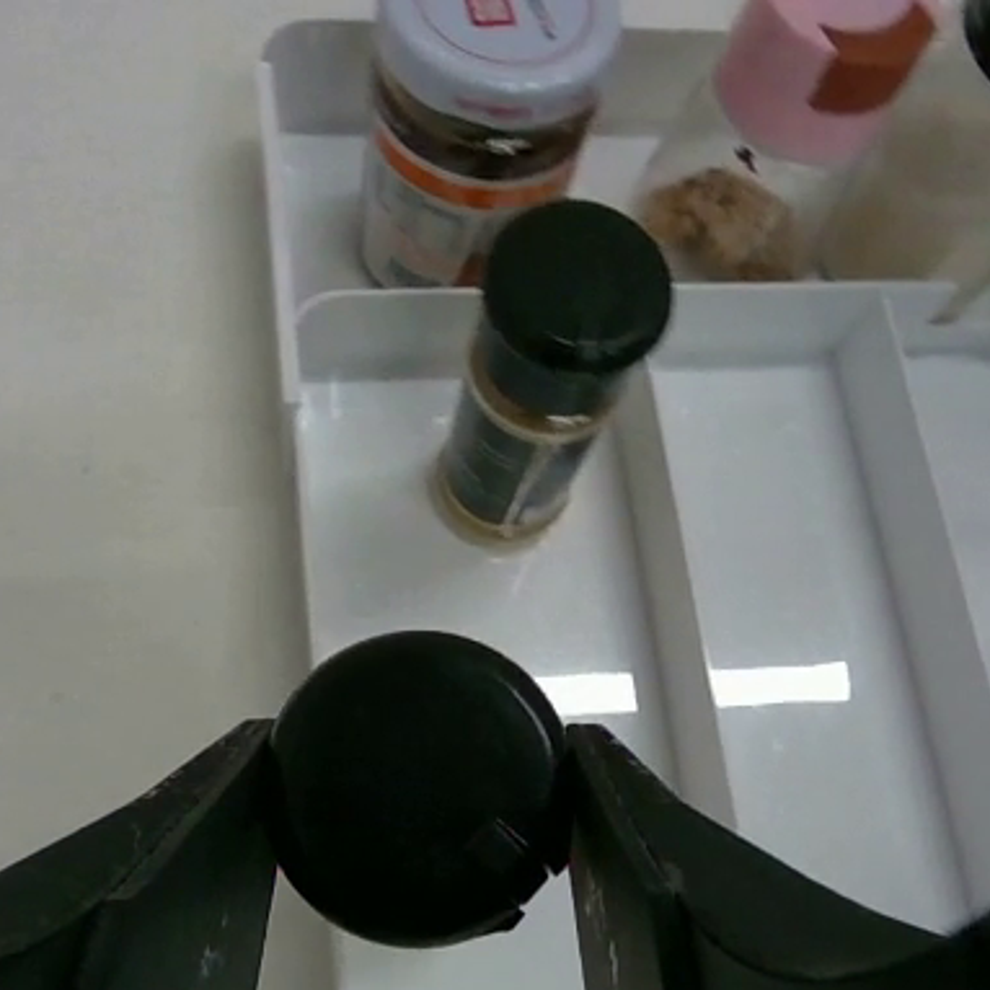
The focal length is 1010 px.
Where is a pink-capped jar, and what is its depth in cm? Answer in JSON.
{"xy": [740, 187], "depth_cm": 27.9}
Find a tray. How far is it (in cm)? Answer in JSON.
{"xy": [877, 580], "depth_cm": 31.4}
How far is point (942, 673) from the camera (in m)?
0.295
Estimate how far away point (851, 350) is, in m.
0.325
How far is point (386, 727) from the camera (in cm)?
13.2
